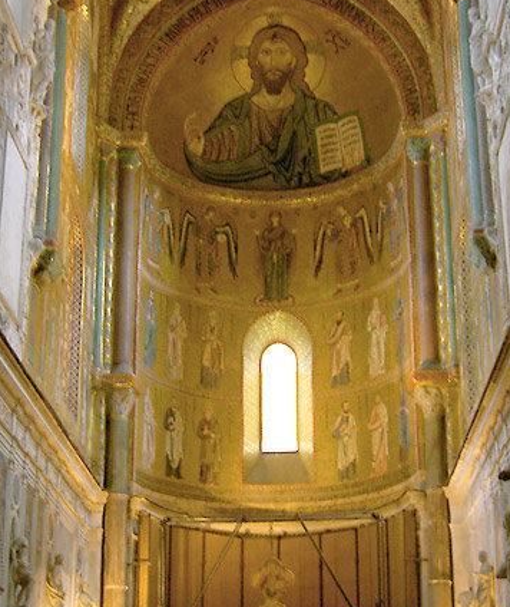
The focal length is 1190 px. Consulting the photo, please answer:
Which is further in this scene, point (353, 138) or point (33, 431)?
point (353, 138)

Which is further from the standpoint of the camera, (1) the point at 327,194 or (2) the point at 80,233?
(1) the point at 327,194

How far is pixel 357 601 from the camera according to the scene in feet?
91.6

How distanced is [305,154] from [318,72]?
2.16 meters

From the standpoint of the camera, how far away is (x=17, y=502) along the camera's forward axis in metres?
19.6

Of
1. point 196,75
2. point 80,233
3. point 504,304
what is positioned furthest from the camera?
point 196,75

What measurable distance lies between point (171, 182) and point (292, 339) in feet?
16.9

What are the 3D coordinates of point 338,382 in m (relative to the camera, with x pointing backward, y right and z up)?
(-30.11, 2.13, -2.00)

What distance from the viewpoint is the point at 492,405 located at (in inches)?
763

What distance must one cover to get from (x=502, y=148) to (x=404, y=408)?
30.3ft

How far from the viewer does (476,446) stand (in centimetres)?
2184

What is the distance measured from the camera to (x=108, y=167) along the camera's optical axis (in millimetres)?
28735

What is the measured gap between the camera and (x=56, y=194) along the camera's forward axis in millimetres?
22236

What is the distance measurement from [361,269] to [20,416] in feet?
42.7

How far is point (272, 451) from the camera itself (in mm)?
30400

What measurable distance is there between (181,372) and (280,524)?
179 inches

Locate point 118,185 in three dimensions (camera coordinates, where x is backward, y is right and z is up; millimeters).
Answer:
(-28826, -3305, 2835)

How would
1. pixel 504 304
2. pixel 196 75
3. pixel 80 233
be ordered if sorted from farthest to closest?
pixel 196 75, pixel 80 233, pixel 504 304

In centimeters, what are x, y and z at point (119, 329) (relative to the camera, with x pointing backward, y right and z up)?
(-2769, -316, -60)

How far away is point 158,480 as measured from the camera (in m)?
28.3

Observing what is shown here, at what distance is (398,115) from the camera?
3011cm

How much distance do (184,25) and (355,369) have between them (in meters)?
9.77

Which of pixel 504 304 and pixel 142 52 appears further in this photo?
pixel 142 52
